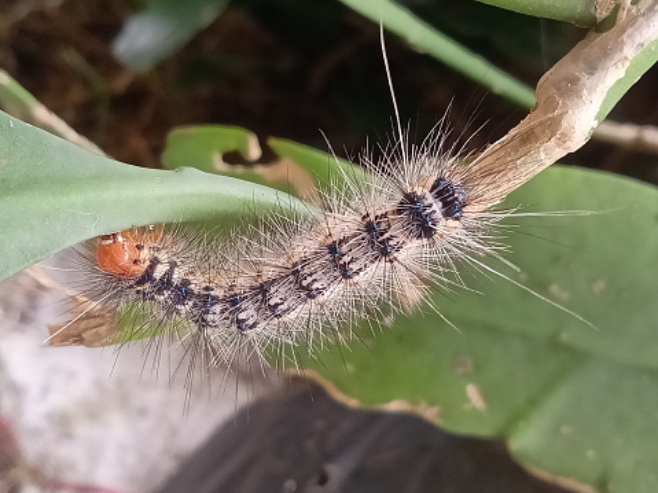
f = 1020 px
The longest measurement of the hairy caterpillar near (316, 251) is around 4.0 cm.
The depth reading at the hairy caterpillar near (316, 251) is 8.5 cm.
